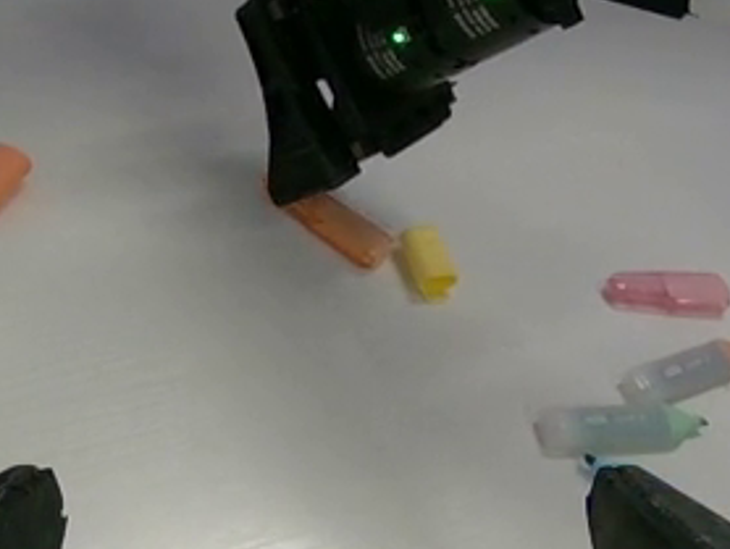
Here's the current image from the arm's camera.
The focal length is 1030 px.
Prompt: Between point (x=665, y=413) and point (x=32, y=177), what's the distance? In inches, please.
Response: 14.5 in

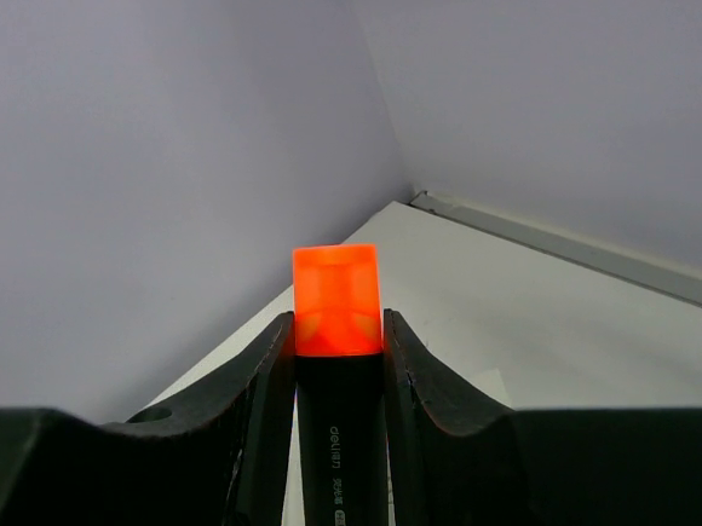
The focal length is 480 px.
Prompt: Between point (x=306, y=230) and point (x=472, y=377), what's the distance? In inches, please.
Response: 9.9 in

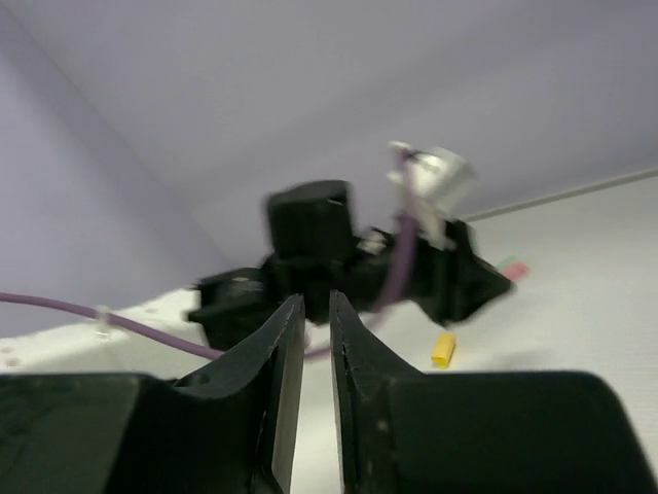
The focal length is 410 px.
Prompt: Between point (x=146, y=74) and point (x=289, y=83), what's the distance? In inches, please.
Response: 12.3 in

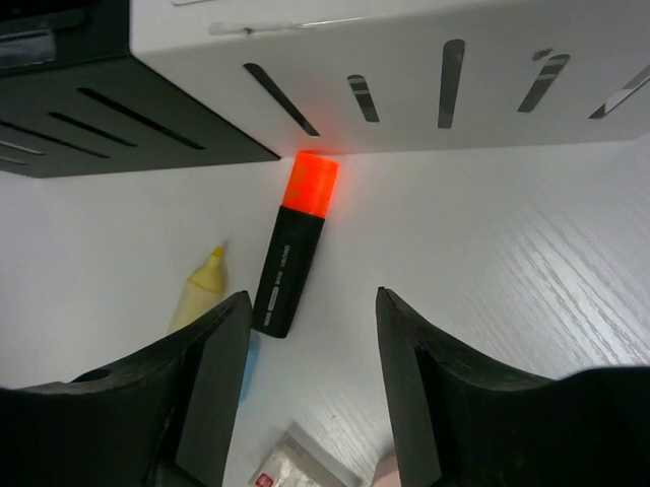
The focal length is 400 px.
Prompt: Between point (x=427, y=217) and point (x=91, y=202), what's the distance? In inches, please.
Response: 8.9 in

